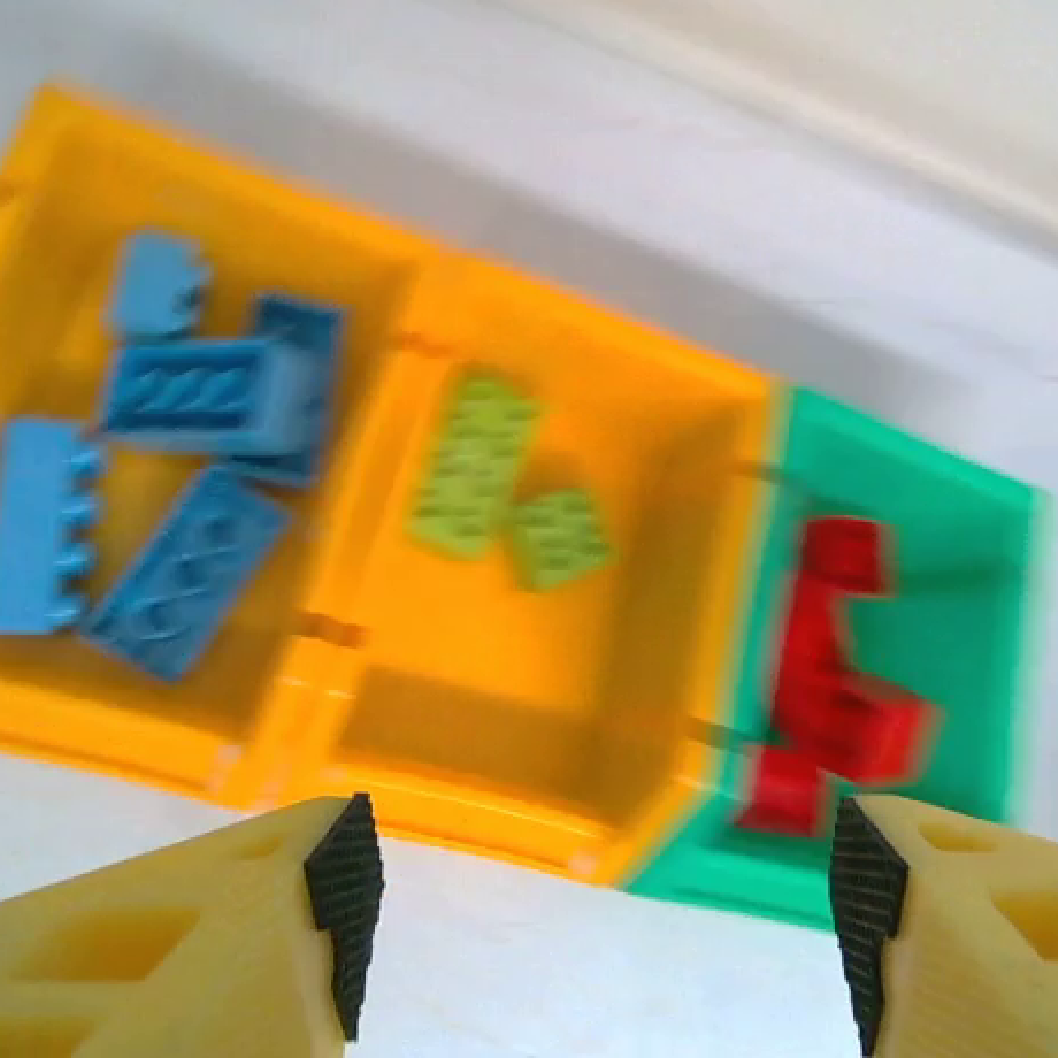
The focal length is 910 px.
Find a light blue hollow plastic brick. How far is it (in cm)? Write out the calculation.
Position in the image: (175, 596)
Endpoints: (128, 658), (250, 488)
Apparent size = sqrt((250 - 128)^2 + (658 - 488)^2) = 209 px
Actual size: about 6.3 cm
Depth = focal length * actual size / apparent size = 910 * 6.3 / 209 = 27.4 cm
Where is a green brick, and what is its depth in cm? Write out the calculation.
Position in the image: (491, 419)
Endpoints: (445, 553), (502, 383)
Apparent size = sqrt((502 - 445)^2 + (553 - 383)^2) = 179 px
Actual size: about 6.6 cm
Depth = focal length * actual size / apparent size = 910 * 6.6 / 179 = 33.6 cm
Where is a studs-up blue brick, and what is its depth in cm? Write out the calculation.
Position in the image: (37, 557)
Endpoints: (26, 632), (56, 423)
Apparent size = sqrt((56 - 26)^2 + (632 - 423)^2) = 211 px
Actual size: about 6.2 cm
Depth = focal length * actual size / apparent size = 910 * 6.2 / 211 = 26.7 cm
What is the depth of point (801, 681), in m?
0.343
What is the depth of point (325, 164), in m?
0.350
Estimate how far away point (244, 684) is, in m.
0.302
